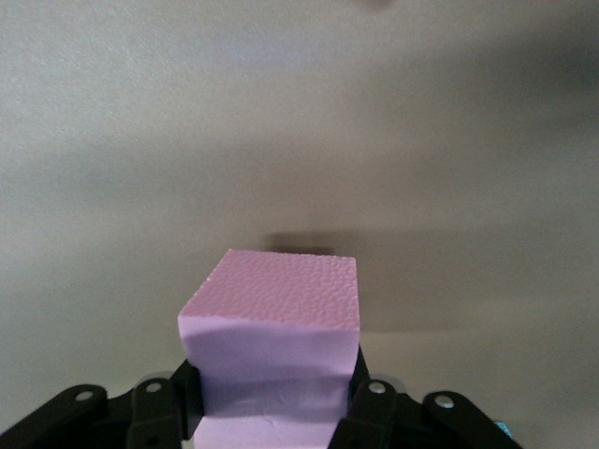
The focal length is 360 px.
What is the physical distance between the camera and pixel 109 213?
191 mm

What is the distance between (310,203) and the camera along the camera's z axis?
183 millimetres

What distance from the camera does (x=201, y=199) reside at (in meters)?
0.185

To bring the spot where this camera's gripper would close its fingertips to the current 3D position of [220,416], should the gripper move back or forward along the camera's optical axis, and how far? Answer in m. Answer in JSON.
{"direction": "back", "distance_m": 0.032}

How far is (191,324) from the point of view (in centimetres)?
11.8

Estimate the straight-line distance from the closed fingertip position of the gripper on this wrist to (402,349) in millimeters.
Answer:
89

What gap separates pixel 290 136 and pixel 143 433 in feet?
0.424

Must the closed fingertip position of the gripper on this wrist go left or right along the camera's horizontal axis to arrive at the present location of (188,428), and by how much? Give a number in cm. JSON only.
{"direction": "left", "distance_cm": 2.8}

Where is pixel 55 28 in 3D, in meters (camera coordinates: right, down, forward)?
(-0.107, -0.087, 0.157)

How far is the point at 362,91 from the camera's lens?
0.161 meters

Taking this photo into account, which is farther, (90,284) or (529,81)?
(90,284)

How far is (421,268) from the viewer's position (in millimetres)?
195

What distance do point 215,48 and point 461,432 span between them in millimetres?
166

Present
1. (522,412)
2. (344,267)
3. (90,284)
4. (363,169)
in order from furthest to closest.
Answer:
(522,412)
(90,284)
(363,169)
(344,267)

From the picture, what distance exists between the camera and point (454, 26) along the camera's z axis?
149mm

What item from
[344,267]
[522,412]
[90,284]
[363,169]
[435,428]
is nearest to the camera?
[435,428]

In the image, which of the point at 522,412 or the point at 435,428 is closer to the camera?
the point at 435,428

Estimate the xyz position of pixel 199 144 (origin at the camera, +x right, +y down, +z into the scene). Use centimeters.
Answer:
(-4.9, -4.0, 17.4)

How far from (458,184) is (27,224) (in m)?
0.228

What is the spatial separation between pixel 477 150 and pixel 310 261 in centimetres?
9.5

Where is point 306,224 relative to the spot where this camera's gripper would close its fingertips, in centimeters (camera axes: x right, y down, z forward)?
(1.2, -6.5, 2.3)

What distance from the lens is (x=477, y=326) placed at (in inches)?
8.21

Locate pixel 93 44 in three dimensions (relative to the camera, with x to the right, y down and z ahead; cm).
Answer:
(-9.2, -8.1, 15.8)

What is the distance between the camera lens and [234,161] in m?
0.176

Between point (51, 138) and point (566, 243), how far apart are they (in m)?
0.265

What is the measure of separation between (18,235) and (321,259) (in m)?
0.171

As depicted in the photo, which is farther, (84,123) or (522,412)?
(522,412)
